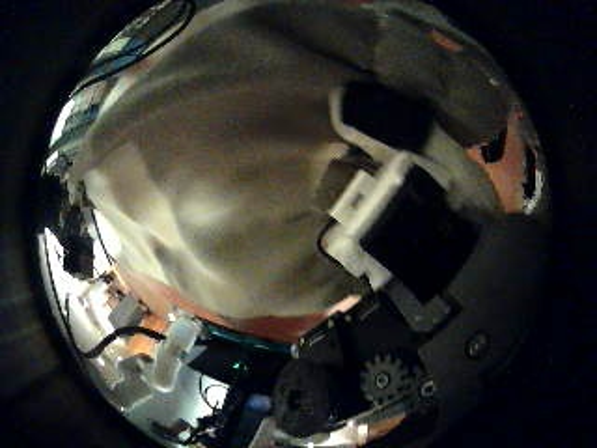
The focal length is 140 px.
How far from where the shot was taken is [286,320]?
0.18m

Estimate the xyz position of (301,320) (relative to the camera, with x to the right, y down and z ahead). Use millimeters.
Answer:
(12, 147, 181)

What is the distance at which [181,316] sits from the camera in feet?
1.17

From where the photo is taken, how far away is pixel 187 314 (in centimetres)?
35.1

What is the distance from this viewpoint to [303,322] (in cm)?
18.2

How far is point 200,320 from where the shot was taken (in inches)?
14.00

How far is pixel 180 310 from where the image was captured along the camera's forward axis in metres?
0.35

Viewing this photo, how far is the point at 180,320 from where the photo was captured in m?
0.34

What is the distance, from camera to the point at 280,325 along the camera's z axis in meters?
0.19

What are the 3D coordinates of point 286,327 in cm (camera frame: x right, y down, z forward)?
(-1.1, 17.4, 19.4)

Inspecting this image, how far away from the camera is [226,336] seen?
381 mm

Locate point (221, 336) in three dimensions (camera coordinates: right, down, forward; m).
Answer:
(-0.272, 0.440, 0.395)
